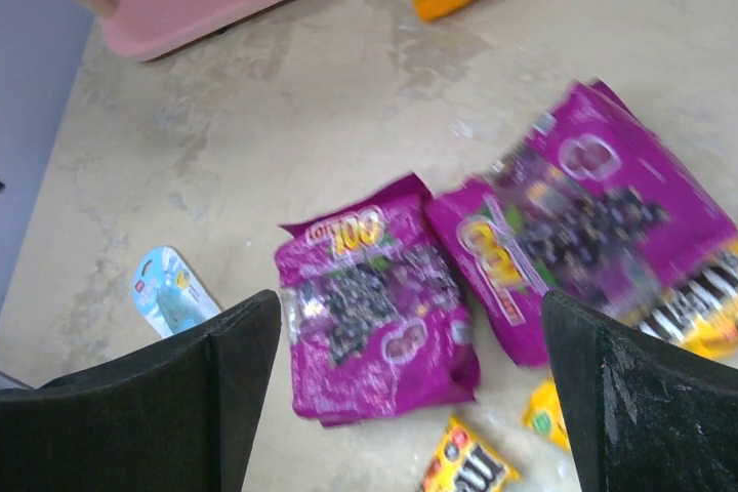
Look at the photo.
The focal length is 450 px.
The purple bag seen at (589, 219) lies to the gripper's right.
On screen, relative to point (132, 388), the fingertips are higher.
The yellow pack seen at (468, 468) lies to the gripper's right.
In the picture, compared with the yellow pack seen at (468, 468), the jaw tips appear higher.
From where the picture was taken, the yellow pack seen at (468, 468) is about 30.7 cm away.
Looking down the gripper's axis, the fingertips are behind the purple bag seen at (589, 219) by 8.7 cm.
